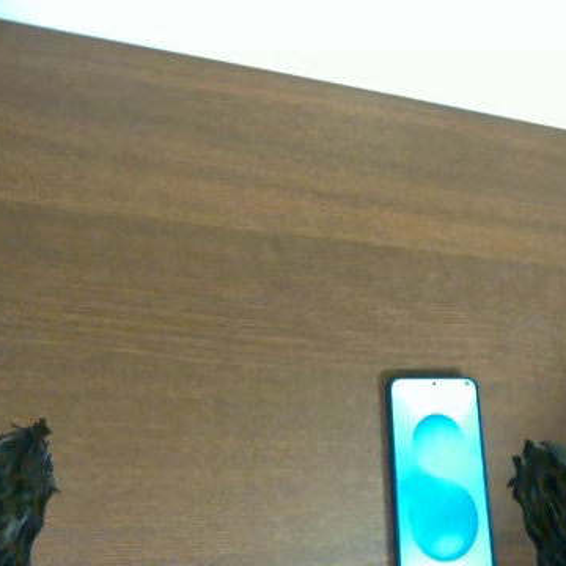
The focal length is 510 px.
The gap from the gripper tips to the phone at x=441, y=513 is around 32.6 cm.
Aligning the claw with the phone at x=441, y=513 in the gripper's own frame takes 10.8 cm to the right and 24.2 cm down.
